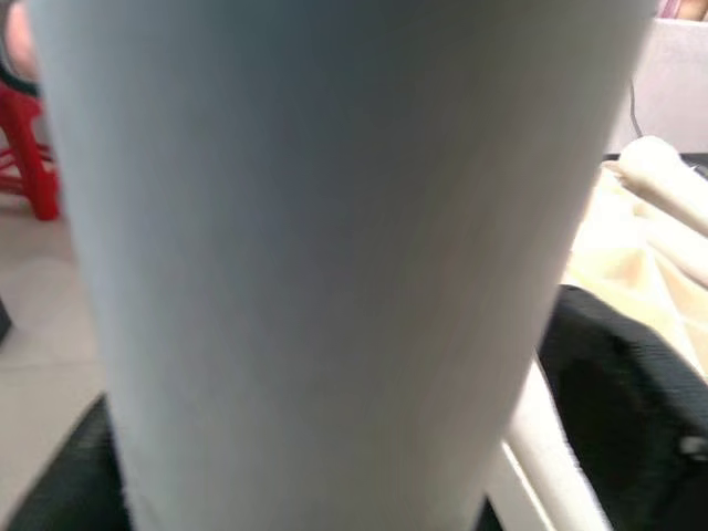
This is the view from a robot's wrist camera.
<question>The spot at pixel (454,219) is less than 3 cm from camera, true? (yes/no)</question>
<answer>No</answer>
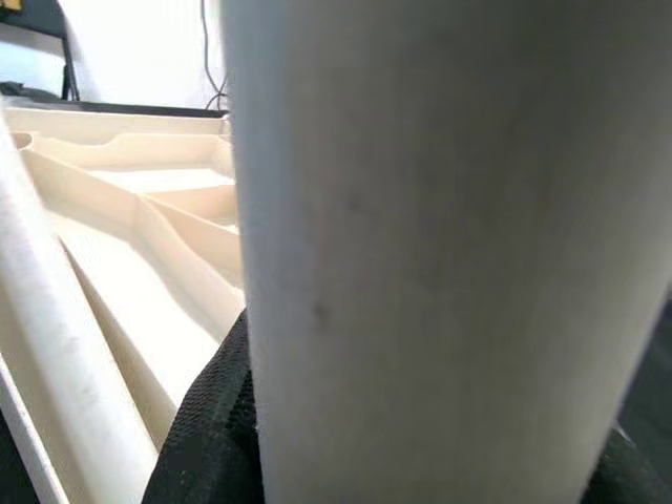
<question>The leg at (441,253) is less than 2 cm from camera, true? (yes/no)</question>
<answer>No</answer>
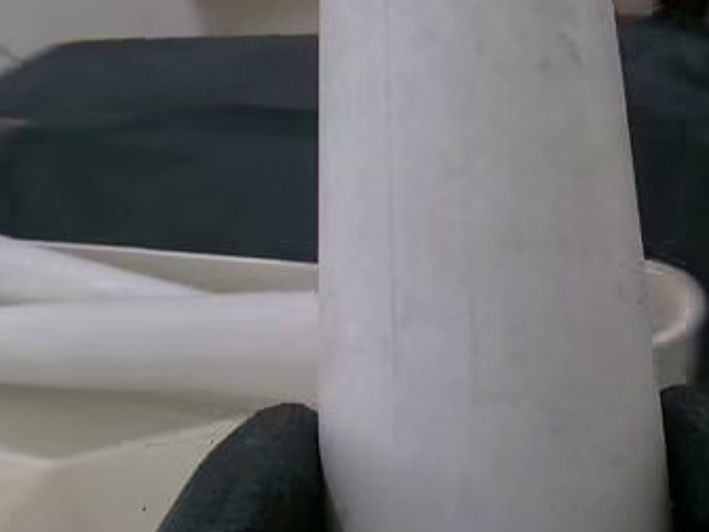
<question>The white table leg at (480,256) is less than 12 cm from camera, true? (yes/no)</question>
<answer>Yes</answer>
